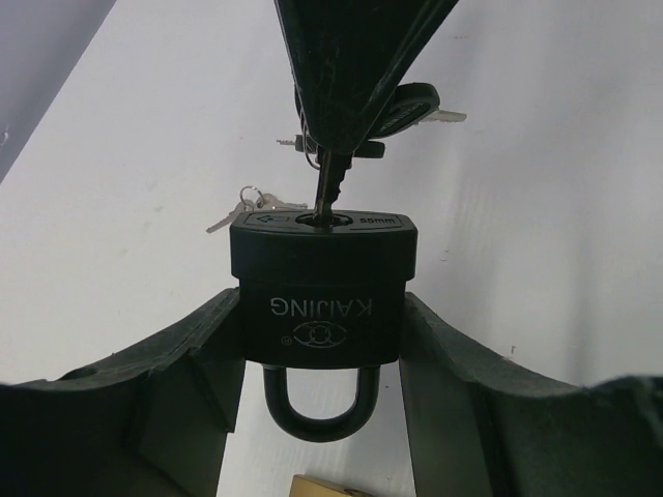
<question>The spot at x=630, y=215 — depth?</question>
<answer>216 millimetres.</answer>
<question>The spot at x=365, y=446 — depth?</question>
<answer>215 millimetres.</answer>
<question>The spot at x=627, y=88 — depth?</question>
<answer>246 millimetres.</answer>
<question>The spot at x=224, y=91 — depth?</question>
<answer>385 millimetres.</answer>
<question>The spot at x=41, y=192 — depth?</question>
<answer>426 millimetres.</answer>
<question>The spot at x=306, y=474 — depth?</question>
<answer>220 millimetres.</answer>
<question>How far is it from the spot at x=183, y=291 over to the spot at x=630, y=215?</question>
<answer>290 millimetres.</answer>
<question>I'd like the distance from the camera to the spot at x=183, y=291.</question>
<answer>302 millimetres.</answer>
